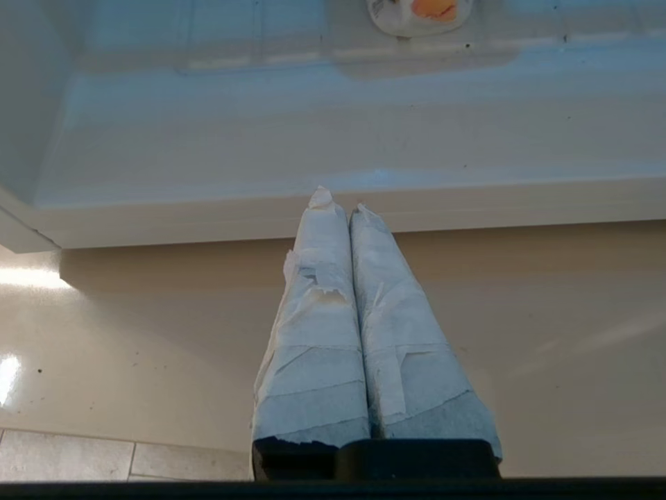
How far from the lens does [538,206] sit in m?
0.192

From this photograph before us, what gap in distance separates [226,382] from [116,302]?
0.063 metres

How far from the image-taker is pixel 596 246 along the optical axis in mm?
204

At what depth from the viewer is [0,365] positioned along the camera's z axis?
0.195 meters

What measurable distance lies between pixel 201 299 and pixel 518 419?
5.53 inches

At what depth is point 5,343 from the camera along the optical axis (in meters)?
0.196

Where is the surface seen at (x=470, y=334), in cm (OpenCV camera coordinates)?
(5.8, 3.6, 19.4)

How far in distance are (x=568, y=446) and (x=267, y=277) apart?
0.453ft

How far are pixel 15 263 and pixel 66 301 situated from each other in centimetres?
3.7

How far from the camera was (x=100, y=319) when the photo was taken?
0.641ft

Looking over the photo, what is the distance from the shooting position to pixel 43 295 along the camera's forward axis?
0.661 ft

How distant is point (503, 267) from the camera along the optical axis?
20.2 centimetres

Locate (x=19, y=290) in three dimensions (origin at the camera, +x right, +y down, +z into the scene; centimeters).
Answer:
(-14.8, 1.9, 20.4)

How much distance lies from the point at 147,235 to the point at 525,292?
0.543ft

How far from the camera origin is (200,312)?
0.195m

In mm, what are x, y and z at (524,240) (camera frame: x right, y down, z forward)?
(85, -4, 205)

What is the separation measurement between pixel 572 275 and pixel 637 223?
1.51 inches

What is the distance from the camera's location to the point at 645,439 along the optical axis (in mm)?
177
